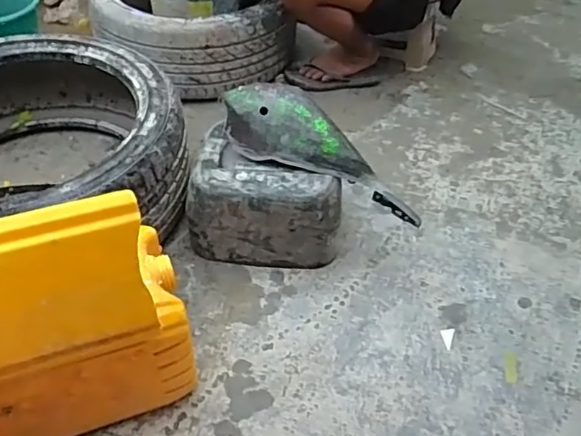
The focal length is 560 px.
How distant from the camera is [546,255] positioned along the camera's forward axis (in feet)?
4.07

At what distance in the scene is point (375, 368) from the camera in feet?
3.42

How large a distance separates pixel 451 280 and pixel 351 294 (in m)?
0.21

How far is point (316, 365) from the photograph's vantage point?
103.6 cm

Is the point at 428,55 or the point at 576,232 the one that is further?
the point at 428,55

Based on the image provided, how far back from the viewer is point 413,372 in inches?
40.94

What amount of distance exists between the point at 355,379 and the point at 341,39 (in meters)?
1.00

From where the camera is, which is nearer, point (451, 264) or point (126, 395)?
point (126, 395)

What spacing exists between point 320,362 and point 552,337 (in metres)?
0.45

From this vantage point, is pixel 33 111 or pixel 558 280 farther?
pixel 33 111

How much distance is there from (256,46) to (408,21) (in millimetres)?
436

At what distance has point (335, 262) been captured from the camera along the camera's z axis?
47.74 inches

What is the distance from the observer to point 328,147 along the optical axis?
3.607ft

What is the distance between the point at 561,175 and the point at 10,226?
128.7cm

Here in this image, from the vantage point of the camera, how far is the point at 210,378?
39.54 inches

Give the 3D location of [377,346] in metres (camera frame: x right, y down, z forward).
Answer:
(0.164, 0.243, 1.072)

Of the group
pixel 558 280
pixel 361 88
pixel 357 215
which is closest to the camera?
pixel 558 280

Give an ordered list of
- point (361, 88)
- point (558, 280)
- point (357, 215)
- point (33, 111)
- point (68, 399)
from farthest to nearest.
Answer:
point (361, 88)
point (33, 111)
point (357, 215)
point (558, 280)
point (68, 399)

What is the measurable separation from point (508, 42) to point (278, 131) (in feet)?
3.91

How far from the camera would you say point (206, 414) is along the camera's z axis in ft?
3.14

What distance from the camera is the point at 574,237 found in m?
1.28

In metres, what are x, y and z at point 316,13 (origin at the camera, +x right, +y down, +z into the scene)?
(0.068, -0.547, 1.512)

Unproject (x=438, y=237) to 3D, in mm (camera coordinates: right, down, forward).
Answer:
(329, 42, 1270)
